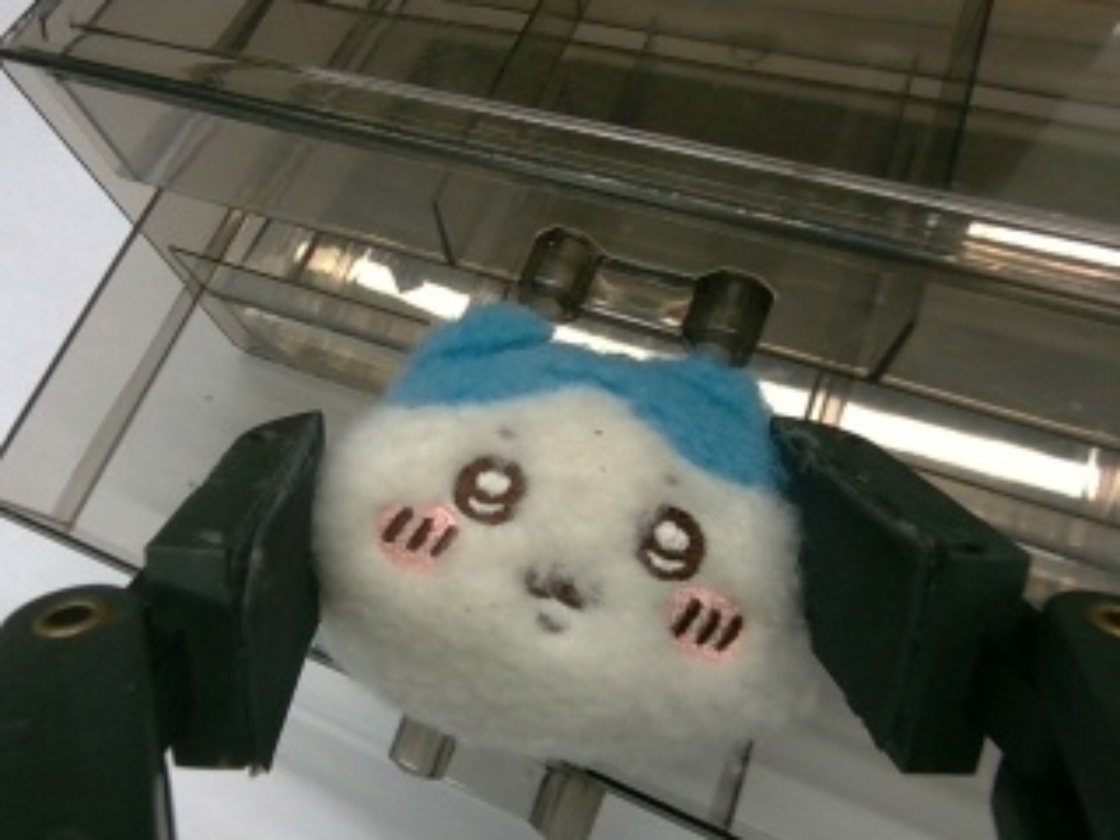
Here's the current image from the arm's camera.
**Question:** Edge to edge, how wide is the small plush toy? No need to be exact.
**Answer:** The width of the small plush toy is 0.05 meters.

